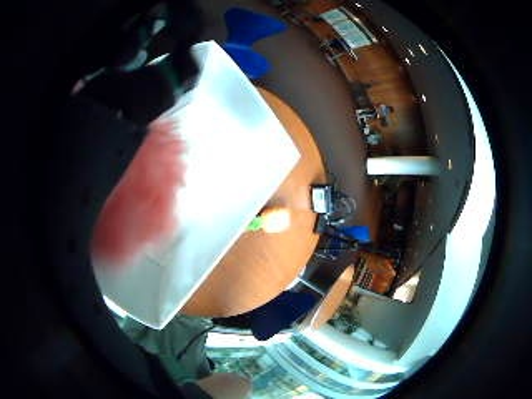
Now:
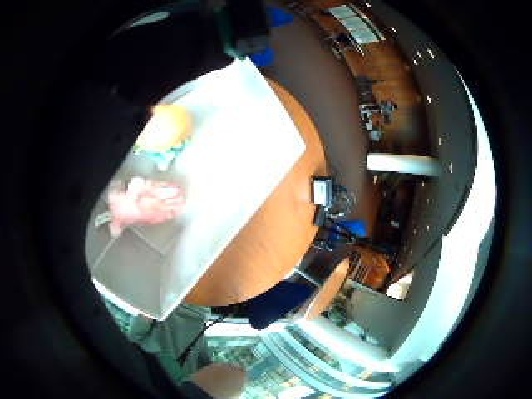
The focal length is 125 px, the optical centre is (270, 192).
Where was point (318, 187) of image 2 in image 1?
[317, 194]
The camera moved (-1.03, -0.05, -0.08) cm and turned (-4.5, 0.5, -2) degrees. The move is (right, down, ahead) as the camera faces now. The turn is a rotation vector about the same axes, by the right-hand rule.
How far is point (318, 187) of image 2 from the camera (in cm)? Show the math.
Match in image 1: (317, 194)
Lens distortion: small
Corrected for the turn = (317, 194) rotated by (4.5, -0.5, 2) degrees = (316, 186)
Parallax in x = 316 − 318 = -2 px, too small to triangulate
Depth ≈ 49.2 cm
